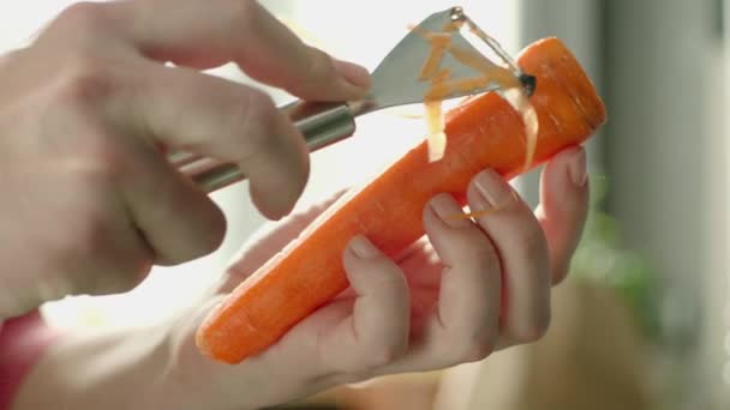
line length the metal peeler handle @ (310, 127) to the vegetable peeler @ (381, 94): 3.1 centimeters
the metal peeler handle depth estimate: 43.8 centimeters
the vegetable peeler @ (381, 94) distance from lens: 45.7 centimeters
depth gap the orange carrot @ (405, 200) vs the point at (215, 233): 9.4 centimeters
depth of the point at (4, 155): 39.7 centimeters
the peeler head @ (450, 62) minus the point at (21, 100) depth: 7.4 centimeters
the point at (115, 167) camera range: 38.8 centimeters
